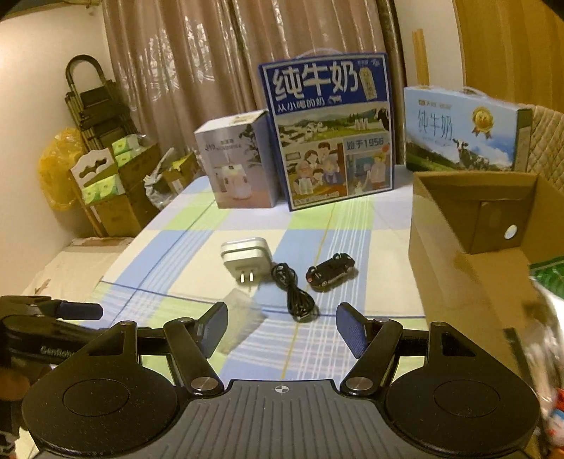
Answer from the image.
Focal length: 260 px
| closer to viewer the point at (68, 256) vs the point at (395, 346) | the point at (395, 346) |
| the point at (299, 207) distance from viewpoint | 50 centimeters |
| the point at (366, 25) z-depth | 91 centimeters |
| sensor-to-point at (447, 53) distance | 46 centimeters |
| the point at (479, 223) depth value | 28 centimeters |
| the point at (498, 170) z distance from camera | 34 centimeters |
